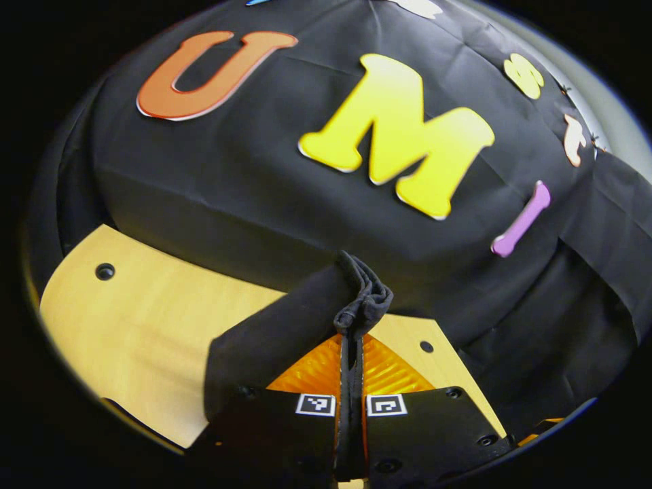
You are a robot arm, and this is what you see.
how far away is the spot at pixel (357, 142) from the camera in this shot
In cm, please.

33.0 cm

From where this photo was taken, how far away is the spot at pixel (232, 291), in cm?

47.0 cm

What's the distance from my viewpoint to the spot at pixel (485, 385), in cm?

56.2 cm

